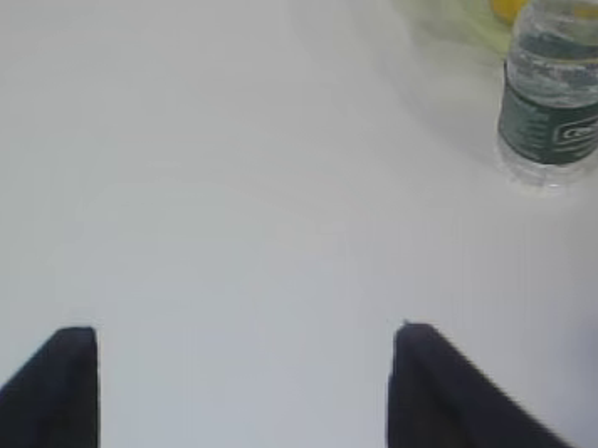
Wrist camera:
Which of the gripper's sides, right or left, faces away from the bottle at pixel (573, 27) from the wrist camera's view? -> Left
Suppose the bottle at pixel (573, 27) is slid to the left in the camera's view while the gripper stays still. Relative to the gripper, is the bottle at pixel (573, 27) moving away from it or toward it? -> Toward it
